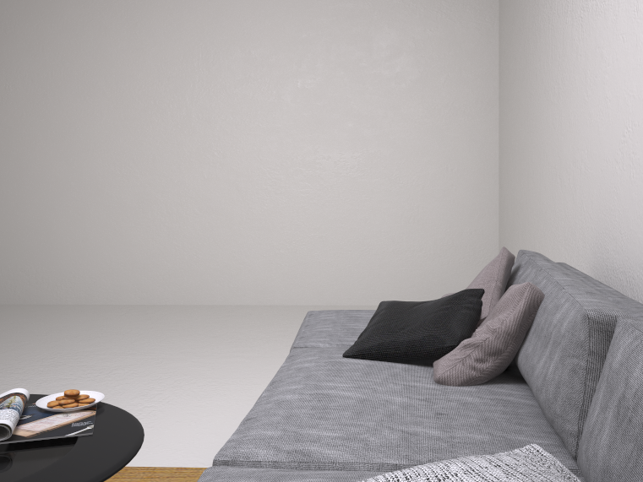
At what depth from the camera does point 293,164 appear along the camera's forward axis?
6.37 m

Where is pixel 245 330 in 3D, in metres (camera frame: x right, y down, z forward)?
(-0.53, 0.63, 5.39)

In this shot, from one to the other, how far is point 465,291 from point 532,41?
2.36 m

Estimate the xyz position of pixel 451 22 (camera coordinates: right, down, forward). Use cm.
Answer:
(108, -183, 612)

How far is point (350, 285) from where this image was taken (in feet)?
21.0

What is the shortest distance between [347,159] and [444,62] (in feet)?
3.76

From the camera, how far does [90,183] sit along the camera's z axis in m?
6.60

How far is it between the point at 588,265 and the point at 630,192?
2.18 feet

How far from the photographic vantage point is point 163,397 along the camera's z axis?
3748 mm

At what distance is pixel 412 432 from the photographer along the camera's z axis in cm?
177

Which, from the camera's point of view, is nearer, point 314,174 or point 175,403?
point 175,403

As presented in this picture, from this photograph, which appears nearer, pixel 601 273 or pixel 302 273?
pixel 601 273

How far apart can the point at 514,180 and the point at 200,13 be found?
305 cm

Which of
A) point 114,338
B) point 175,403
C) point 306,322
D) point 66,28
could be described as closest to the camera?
point 306,322

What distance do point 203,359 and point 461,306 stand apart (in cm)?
244

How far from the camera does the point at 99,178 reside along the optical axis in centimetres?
659

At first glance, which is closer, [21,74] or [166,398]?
[166,398]

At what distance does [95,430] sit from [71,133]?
5207 mm

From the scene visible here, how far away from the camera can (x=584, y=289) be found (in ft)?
6.34

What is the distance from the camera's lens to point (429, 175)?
6234mm

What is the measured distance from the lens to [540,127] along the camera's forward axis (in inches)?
161

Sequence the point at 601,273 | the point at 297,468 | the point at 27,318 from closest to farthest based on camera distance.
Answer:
the point at 297,468
the point at 601,273
the point at 27,318

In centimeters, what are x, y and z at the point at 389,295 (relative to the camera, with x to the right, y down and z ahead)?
(58, 47, 635)
